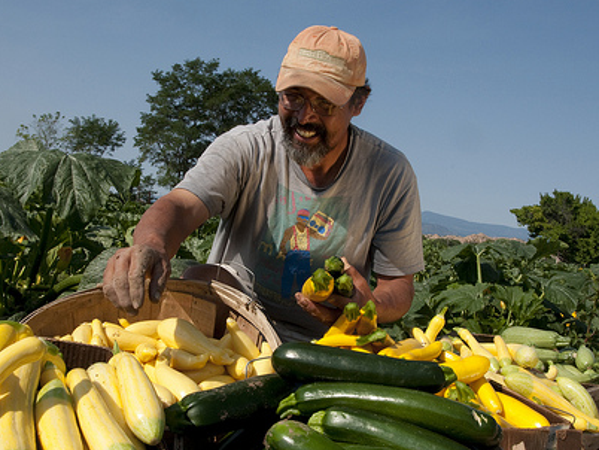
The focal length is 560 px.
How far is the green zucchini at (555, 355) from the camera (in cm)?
368.2
